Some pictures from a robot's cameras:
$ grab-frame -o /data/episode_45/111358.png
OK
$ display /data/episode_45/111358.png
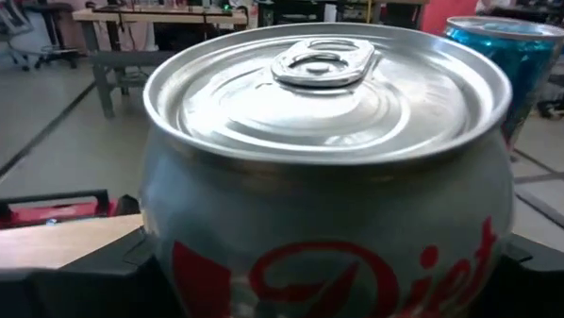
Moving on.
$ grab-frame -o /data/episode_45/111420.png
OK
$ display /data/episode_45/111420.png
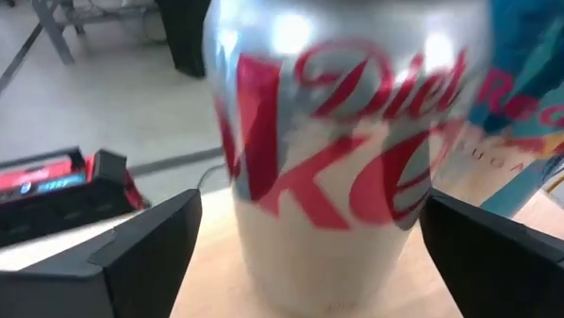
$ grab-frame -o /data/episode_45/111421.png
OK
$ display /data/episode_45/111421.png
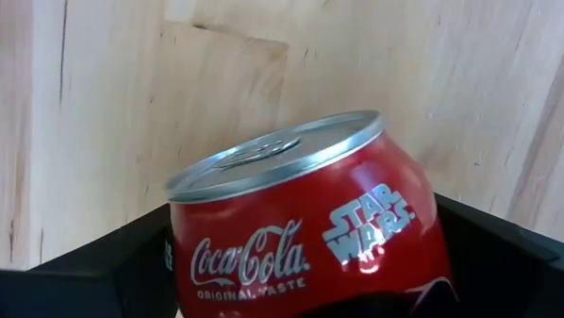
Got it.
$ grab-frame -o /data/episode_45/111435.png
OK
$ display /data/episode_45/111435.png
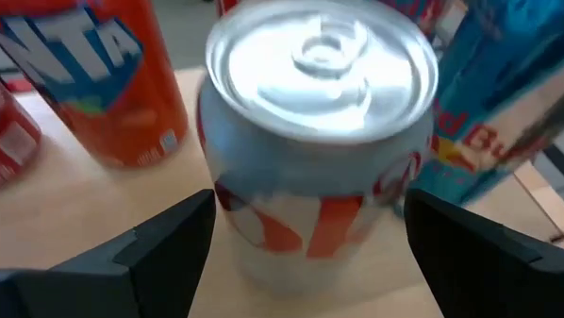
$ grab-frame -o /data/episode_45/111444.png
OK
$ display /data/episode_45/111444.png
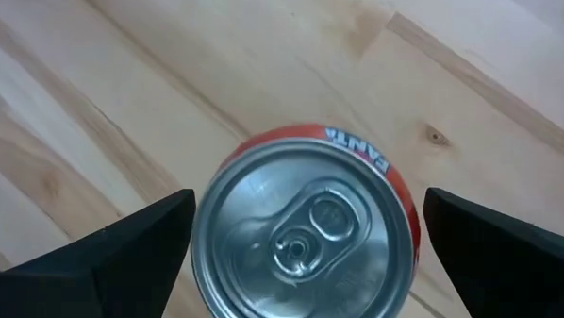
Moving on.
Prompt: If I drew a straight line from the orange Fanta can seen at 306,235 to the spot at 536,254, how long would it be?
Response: 5 cm

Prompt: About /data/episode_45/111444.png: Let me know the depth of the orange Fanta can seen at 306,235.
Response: 7 cm

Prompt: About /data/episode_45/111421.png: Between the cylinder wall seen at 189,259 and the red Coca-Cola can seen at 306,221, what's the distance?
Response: 3 cm

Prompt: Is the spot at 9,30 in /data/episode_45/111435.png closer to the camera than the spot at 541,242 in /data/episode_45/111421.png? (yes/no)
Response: no

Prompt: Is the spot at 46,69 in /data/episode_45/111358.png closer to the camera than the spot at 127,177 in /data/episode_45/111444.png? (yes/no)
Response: no

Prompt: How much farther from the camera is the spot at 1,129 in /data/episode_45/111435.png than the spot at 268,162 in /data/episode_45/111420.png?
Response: 9 cm

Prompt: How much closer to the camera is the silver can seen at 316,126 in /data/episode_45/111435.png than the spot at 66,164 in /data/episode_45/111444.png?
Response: 16 cm

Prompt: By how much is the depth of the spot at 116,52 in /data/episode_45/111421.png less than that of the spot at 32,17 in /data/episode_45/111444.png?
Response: 13 cm

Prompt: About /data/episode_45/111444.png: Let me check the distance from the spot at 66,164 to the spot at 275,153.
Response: 22 cm

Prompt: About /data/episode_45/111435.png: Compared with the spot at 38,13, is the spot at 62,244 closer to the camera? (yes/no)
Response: no

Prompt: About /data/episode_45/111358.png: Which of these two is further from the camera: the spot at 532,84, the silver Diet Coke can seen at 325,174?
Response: the spot at 532,84

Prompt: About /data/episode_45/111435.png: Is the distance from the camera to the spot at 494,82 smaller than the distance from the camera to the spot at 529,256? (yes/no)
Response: no

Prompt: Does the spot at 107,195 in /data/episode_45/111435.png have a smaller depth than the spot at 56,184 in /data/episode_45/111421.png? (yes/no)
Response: no

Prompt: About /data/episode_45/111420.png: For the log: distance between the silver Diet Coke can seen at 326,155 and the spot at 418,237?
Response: 11 cm

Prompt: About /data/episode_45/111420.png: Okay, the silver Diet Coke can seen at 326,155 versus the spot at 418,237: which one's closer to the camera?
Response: the silver Diet Coke can seen at 326,155

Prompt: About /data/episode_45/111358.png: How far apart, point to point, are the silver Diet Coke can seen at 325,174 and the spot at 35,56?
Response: 484 cm

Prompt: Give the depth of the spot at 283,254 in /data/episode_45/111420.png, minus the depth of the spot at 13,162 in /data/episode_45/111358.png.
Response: -192 cm

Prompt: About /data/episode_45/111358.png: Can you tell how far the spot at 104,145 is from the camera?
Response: 226 cm

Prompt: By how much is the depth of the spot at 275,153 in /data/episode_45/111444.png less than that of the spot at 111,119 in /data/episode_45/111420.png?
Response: 180 cm

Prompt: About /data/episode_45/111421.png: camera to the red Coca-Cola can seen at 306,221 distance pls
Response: 6 cm

